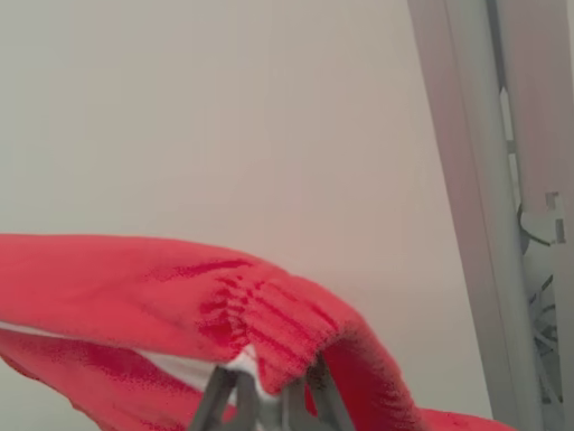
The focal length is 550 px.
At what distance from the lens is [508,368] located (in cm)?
39.8

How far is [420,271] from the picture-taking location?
39.0cm

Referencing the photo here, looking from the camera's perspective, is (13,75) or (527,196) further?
(13,75)

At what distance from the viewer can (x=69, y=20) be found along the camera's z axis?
41.8 cm

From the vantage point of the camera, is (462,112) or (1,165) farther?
(1,165)

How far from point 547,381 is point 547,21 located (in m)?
0.25

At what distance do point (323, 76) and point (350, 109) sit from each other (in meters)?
0.03

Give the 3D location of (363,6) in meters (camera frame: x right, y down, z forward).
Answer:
(0.041, -0.113, 0.320)

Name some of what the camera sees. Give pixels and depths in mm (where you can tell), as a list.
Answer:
- grey upright post (477, 134): 327 mm
- garment (53, 279)

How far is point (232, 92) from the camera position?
38.6 cm

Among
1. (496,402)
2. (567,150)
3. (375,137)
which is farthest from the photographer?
(496,402)

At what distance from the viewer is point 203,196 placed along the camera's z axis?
44.9 cm

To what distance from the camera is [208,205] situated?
451mm

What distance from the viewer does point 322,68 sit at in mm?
348

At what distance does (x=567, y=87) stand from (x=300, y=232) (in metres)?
0.20

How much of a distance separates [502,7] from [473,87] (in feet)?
0.14

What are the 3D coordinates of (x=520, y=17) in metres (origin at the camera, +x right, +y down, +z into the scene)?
(0.114, -0.096, 0.289)

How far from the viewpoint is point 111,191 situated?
0.49 m
